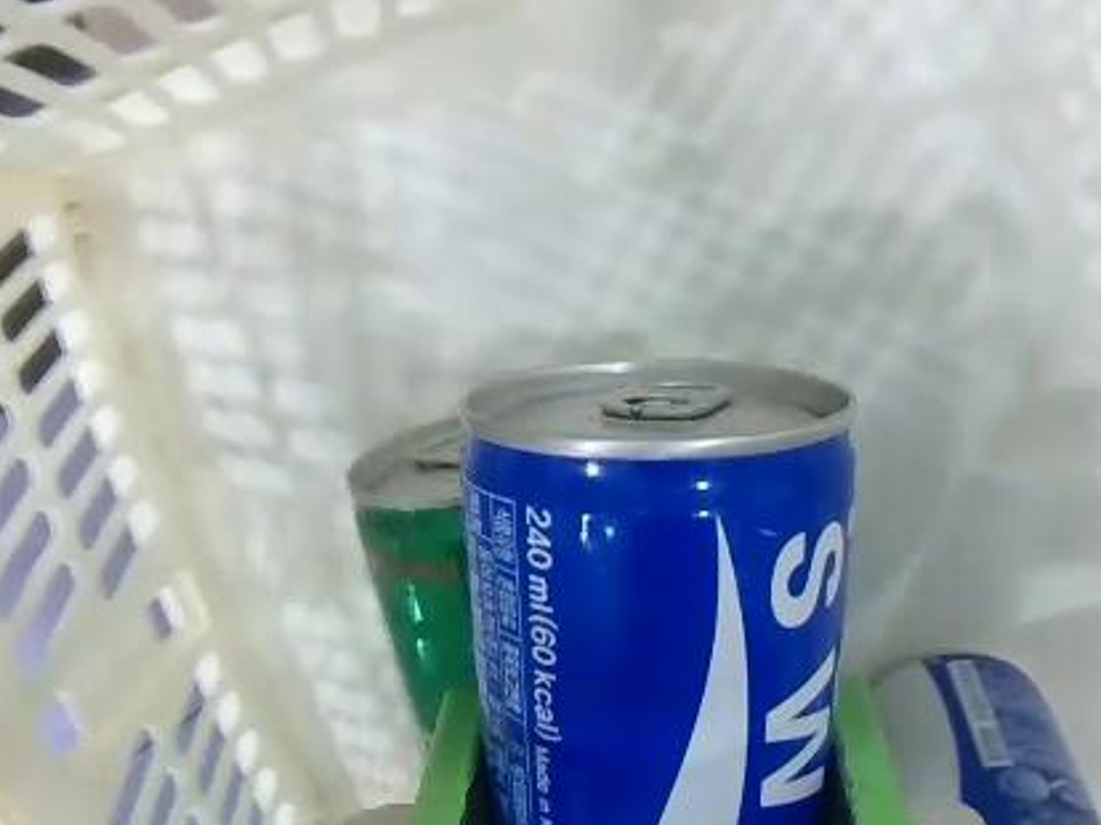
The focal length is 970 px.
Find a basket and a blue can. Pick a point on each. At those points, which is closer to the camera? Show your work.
Basket: pixel (184, 150), depth ≈ 18.4 cm
Blue can: pixel (655, 506), depth ≈ 10.3 cm
Compare the depths: 10.3 < 18.4
Closer: blue can
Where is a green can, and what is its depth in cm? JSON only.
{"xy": [402, 483], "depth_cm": 16.2}
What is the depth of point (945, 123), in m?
0.166
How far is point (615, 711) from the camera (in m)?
0.109
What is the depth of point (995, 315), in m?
0.179
